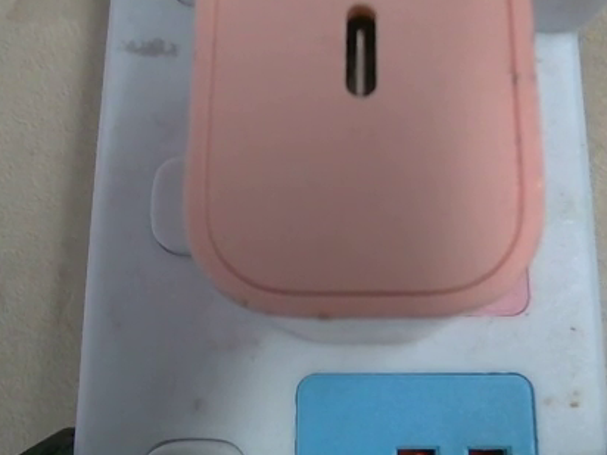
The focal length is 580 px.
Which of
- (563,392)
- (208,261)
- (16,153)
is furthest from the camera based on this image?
(16,153)

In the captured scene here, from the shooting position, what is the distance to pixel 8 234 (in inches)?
5.62

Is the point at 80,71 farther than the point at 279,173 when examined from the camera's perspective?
Yes

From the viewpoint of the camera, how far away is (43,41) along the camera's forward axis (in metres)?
0.150

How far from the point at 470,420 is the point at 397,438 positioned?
0.011 m

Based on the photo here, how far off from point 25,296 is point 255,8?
105 mm

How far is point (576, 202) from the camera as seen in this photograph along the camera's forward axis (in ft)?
0.282

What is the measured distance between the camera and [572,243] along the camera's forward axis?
8.4 cm

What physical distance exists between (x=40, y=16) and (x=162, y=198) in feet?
0.302

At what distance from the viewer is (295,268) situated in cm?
5.8

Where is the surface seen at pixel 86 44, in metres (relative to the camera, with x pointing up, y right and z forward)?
(0.045, -0.054, 0.149)

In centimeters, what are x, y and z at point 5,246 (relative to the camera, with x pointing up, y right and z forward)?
(-0.5, -7.2, 14.2)

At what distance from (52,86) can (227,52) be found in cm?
10.2

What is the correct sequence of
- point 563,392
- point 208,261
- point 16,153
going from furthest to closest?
point 16,153
point 563,392
point 208,261

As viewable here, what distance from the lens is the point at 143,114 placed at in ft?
0.302

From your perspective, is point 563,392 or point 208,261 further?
point 563,392

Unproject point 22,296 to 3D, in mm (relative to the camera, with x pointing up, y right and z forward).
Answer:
(-17, -67, 139)

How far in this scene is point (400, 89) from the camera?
61mm

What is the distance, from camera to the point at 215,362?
8.2 cm

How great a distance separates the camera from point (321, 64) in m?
0.062

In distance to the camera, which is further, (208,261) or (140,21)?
(140,21)

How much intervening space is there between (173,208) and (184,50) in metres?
0.026

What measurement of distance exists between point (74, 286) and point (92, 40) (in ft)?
0.202
